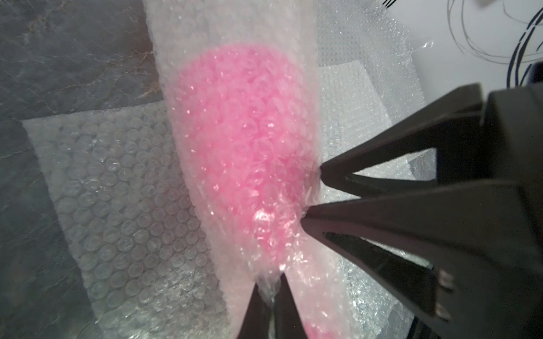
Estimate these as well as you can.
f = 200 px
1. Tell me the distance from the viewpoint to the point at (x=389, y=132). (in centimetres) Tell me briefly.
From the viewpoint of this photo, the point at (x=389, y=132) is 9.4 centimetres away.
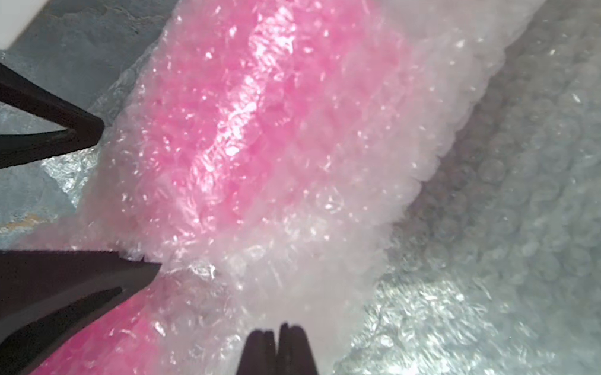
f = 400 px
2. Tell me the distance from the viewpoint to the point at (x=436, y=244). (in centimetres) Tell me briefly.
From the viewpoint of this photo, the point at (x=436, y=244) is 18.1 centimetres away.
